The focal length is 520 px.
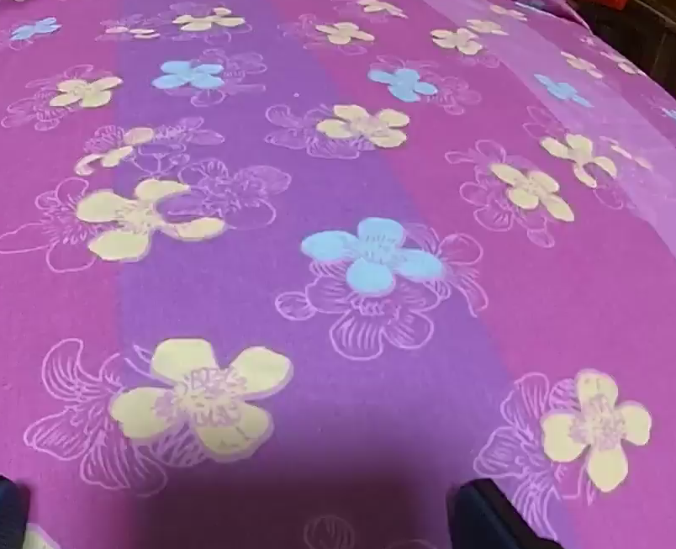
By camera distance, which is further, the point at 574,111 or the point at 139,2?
the point at 139,2

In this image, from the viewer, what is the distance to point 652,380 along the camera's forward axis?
0.154 m

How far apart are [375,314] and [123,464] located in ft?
0.269

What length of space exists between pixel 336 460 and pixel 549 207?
0.487 ft

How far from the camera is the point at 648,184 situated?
24.9 centimetres

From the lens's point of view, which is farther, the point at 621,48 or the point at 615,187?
the point at 621,48

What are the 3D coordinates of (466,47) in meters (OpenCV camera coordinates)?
(0.094, -0.156, 0.325)

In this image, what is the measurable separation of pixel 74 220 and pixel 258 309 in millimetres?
74

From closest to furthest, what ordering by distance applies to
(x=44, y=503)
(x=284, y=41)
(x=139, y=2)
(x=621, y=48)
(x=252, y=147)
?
(x=44, y=503)
(x=252, y=147)
(x=284, y=41)
(x=139, y=2)
(x=621, y=48)

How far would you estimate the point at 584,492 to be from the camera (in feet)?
0.400

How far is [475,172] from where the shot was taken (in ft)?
0.702

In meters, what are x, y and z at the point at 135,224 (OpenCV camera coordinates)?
(-0.066, -0.018, 0.161)

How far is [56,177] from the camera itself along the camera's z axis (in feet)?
0.571

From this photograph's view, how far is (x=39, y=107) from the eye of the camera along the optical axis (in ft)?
0.690

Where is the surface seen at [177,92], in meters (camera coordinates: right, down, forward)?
(-0.072, -0.089, 0.227)

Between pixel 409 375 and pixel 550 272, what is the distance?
7.7 centimetres

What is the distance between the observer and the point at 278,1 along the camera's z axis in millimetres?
341

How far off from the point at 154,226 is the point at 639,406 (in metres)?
0.172

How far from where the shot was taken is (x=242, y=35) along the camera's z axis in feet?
0.937

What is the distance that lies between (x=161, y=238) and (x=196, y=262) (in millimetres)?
16

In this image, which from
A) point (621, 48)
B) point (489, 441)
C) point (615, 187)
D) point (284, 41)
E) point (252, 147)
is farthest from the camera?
point (621, 48)

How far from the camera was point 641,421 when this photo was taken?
0.141 metres

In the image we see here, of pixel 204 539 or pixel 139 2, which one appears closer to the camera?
pixel 204 539
